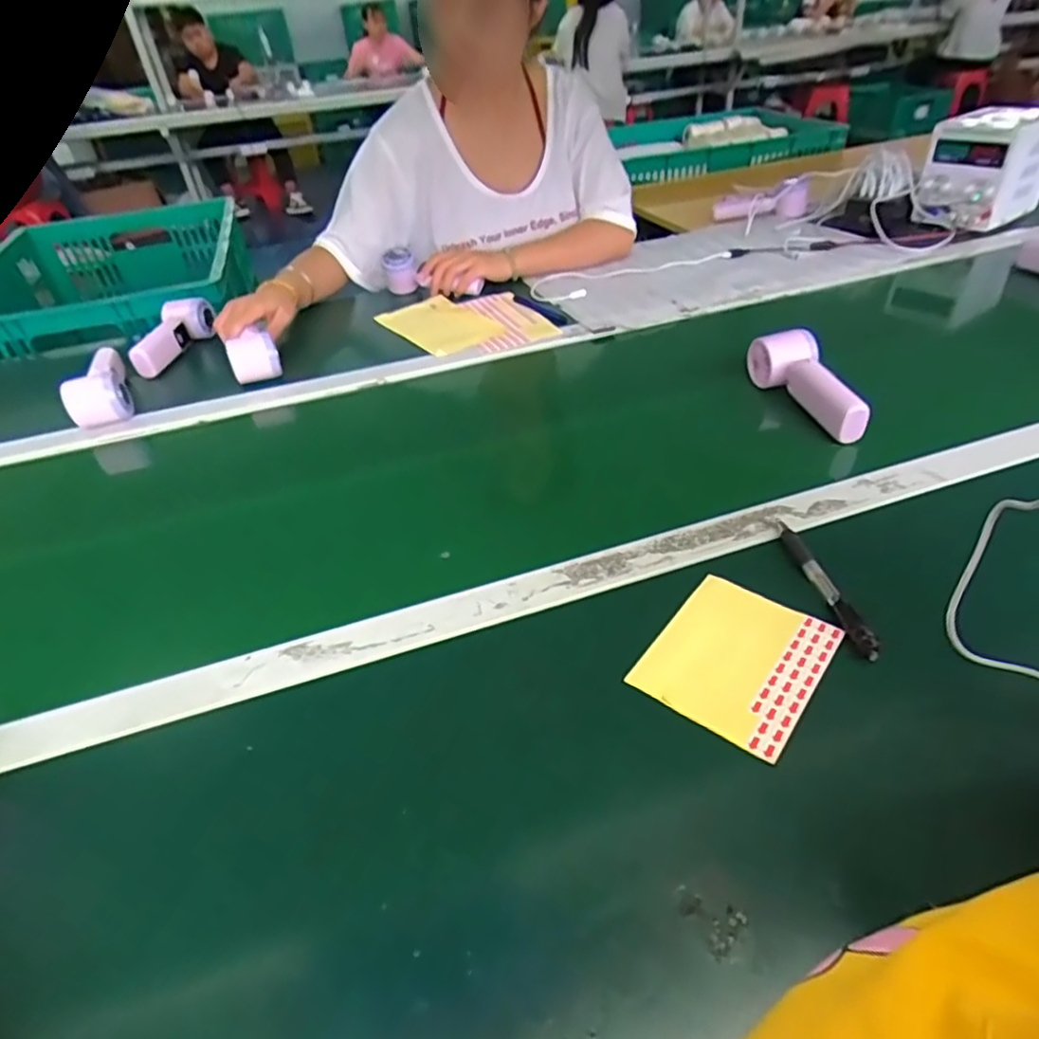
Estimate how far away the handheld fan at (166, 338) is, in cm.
91.2
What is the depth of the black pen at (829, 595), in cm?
46.1
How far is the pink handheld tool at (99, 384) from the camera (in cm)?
77.2
